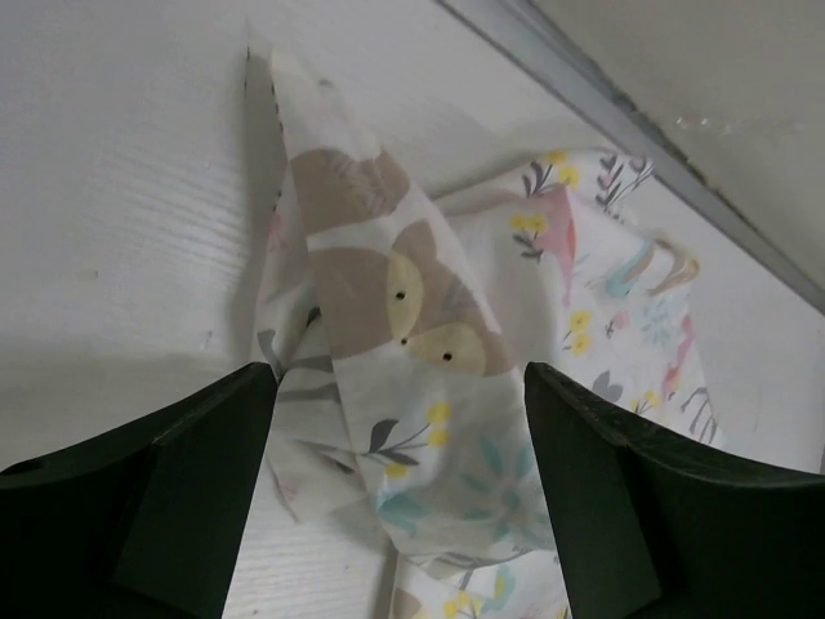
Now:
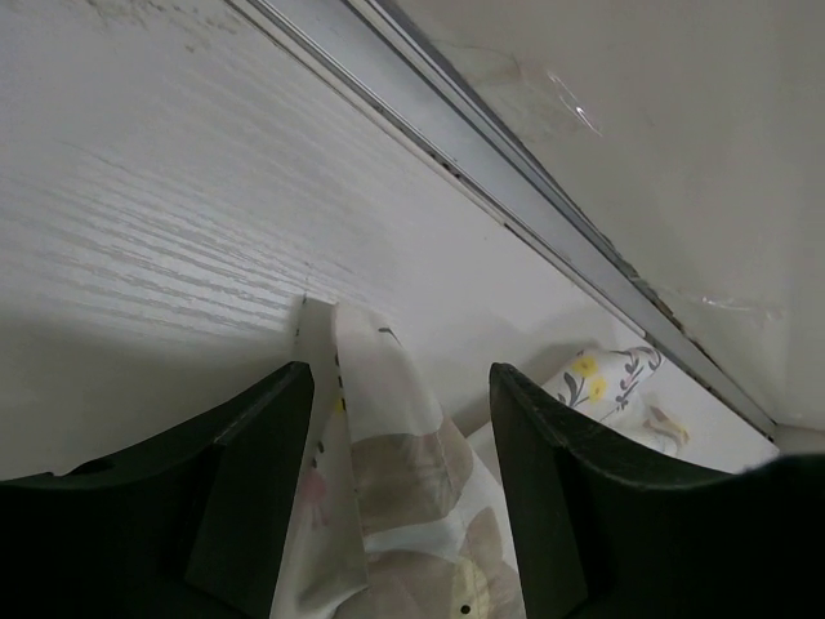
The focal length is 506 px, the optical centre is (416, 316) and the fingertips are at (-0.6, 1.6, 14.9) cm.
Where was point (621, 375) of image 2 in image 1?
[597, 171]
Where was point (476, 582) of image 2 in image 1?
[409, 273]
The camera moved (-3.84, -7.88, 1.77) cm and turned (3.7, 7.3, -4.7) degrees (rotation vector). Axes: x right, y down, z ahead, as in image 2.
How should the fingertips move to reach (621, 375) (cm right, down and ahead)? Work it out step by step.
In image 1: (597, 171)
Lens distortion: small
Corrected for the turn = (597, 171) rotated by (-3.7, -7.3, 4.7) degrees = (534, 222)
Disparity in y = 222 - 375 = -153 px
Pixels from centre = 222 - 316 = -94 px
Depth = (focal length * move down - pixels from centre * move ahead) / disparity = (506 * (-7.88) - (-94) * 1.77) / (-153) = (-3987.28 - (-166.38)) / (-153) = -3820.9 / (-153) = 25.0 cm
Right of the camera = (x - centre x) * depth / focal length = (621 - 416) * 25.0 / 506 = 10.1 cm
Down from the camera = (y - centre y) * depth / focal length = (375 - 316) * 25.0 / 506 = 2.9 cm
From the fingertips = (right, down, depth) - fingertips = (10.1, 2.9, 25.0) - (-0.6, 1.6, 14.9) = (10.7, 1.3, 10.1) cm
Between the fingers? no
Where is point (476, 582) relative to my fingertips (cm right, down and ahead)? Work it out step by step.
In image 1: (409, 273)
Lens distortion: small
Corrected for the turn = (409, 273) rotated by (-3.7, -7.3, 4.7) degrees = (346, 302)
Disparity in y = 302 - 582 = -280 px
Pixels from centre = 302 - 316 = -14 px
Depth = (focal length * move down - pixels from centre * move ahead) / disparity = (506 * (-7.88) - (-14) * 1.77) / (-280) = (-3987.28 - (-24.78)) / (-280) = -3962.5 / (-280) = 14.2 cm
Right of the camera = (x - centre x) * depth / focal length = (476 - 416) * 14.2 / 506 = 1.7 cm
Down from the camera = (y - centre y) * depth / focal length = (582 - 316) * 14.2 / 506 = 7.5 cm
From the fingertips = (right, down, depth) - fingertips = (1.7, 7.5, 14.2) - (-0.6, 1.6, 14.9) = (2.3, 5.9, -0.7) cm
Between the fingers? no
